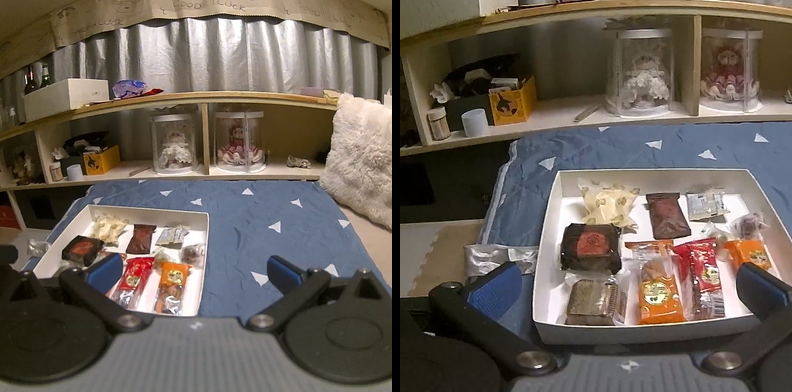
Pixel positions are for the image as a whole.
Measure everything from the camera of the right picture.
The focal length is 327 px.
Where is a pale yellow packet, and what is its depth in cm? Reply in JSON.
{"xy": [607, 200], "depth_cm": 47.4}
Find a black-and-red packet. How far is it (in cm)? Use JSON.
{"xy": [591, 247], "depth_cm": 39.6}
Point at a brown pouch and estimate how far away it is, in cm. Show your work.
Location: (668, 214)
Opposite edges: (650, 218), (682, 212)
Apparent size = sqrt((682 - 650)^2 + (218 - 212)^2) = 33 px
True size: about 4.9 cm
Depth = focal length * true size / apparent size = 327 * 4.9 / 33 = 48.6 cm
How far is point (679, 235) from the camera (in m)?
0.459
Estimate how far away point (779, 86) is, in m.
0.975
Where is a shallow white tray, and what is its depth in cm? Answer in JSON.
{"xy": [768, 205], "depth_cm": 45.3}
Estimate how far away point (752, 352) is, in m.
0.063
